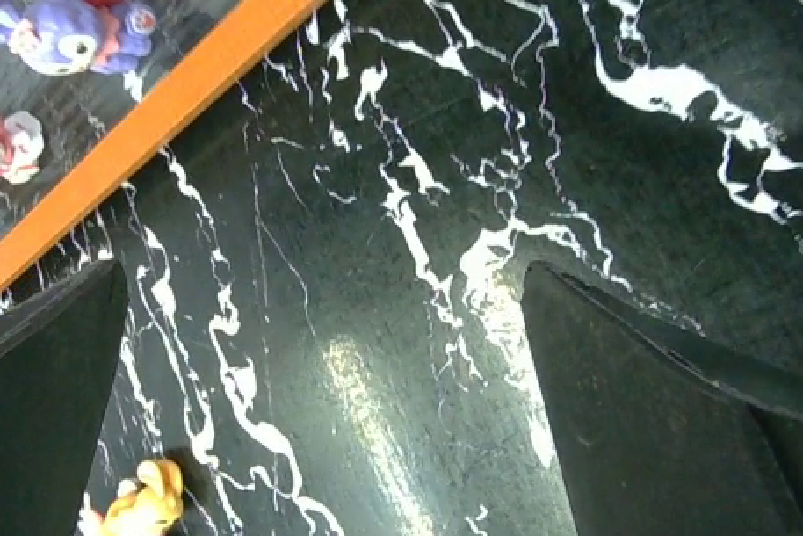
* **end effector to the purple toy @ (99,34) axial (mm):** 144
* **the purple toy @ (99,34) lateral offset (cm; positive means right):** -9.1
